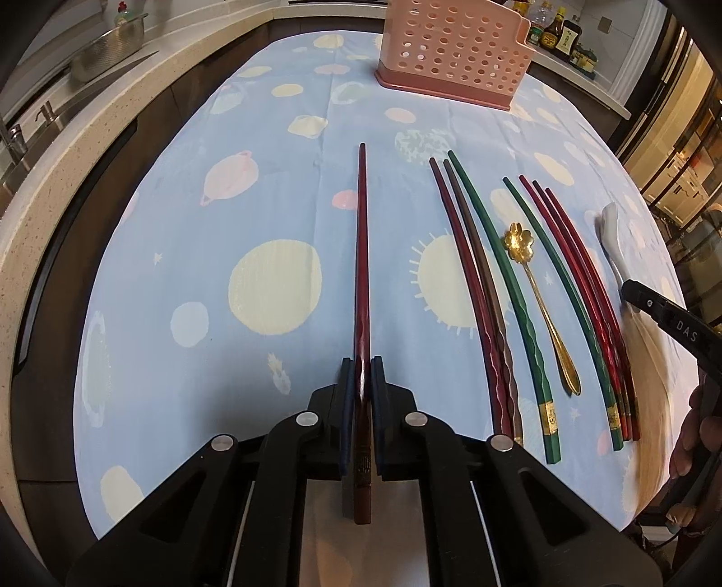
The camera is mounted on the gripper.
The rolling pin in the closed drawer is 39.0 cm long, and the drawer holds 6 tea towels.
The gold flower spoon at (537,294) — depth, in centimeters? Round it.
The camera is 16 cm from the gold flower spoon at (537,294).
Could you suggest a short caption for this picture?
Gripper over chopsticks on a space-print tablecloth
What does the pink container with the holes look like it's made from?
Plastic
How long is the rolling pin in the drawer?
39.0 cm
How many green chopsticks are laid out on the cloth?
There are two green chopsticks.
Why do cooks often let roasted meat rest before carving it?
Resting helps the meat keep more of its juices when it is cut.
